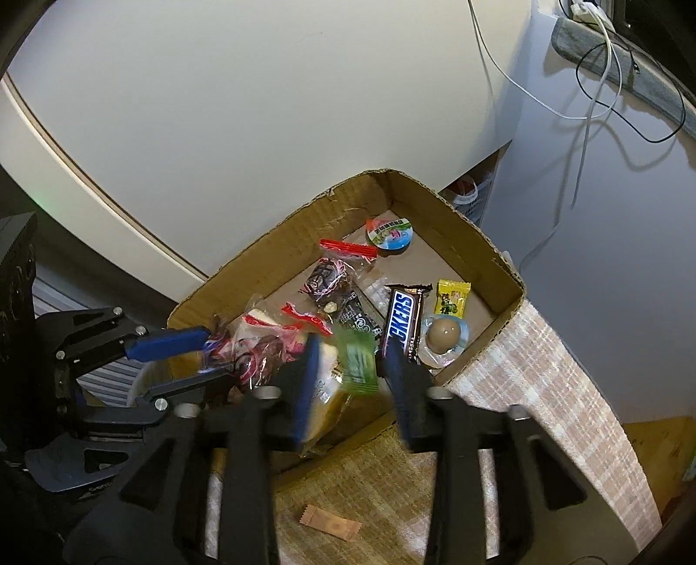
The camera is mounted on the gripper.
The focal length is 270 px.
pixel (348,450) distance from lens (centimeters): 14.1
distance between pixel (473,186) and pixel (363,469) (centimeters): 59.3
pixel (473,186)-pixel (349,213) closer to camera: pixel (349,213)
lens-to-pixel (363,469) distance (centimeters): 17.2
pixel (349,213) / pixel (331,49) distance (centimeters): 15.1
